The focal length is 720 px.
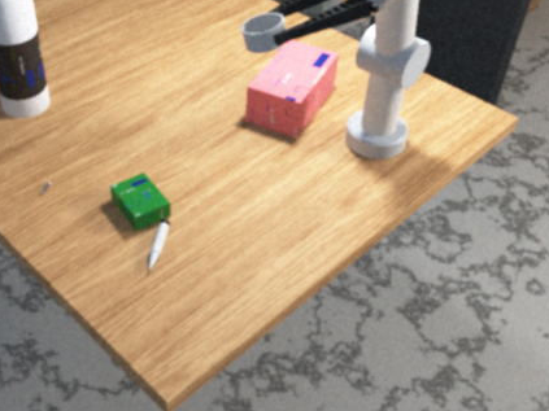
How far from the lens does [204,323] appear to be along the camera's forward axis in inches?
38.59

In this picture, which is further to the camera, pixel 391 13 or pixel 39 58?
pixel 39 58

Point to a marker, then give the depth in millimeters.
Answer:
[158,241], 1058 millimeters

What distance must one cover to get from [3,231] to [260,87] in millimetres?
491

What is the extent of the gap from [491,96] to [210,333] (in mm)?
1854

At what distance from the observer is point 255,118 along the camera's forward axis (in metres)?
1.284

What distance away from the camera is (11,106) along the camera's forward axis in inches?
49.23

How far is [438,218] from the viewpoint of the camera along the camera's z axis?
2436 millimetres

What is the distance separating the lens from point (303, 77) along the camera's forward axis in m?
1.273

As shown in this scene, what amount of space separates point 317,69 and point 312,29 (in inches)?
18.83

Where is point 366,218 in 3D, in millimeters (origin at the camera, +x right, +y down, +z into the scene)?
(139, 19, 1144)

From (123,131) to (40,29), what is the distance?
406 millimetres

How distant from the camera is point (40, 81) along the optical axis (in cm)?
124.3

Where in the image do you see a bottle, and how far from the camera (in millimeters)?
(12, 35), 1147 millimeters

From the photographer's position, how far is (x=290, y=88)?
1.246m

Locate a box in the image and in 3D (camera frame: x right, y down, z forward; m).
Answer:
[140,201], at (-0.203, -0.005, 1.093)

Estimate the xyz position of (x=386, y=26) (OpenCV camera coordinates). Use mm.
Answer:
(161, -261, 1078)

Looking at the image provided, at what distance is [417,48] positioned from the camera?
1109 millimetres
